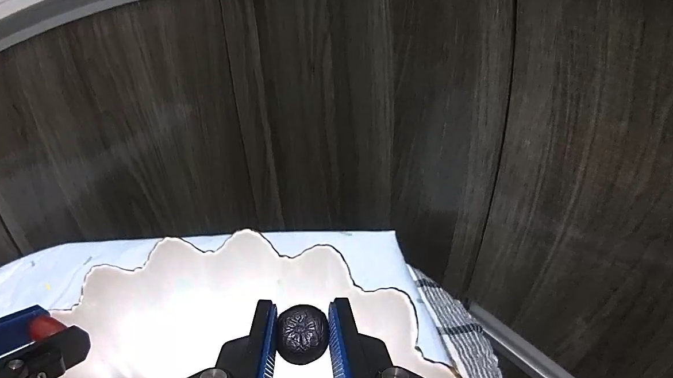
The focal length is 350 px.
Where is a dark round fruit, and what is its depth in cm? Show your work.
Pixel: (302, 333)
Endpoints: (303, 304), (303, 365)
Apparent size = 365 − 304 = 61 px
Physical size ≈ 2.1 cm
Distance from the camera = focal length × physical size ÷ apparent size = 350 × 2.1 ÷ 61 = 12.0 cm
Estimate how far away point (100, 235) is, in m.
0.480
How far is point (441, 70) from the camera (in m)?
0.250
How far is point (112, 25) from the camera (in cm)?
36.0
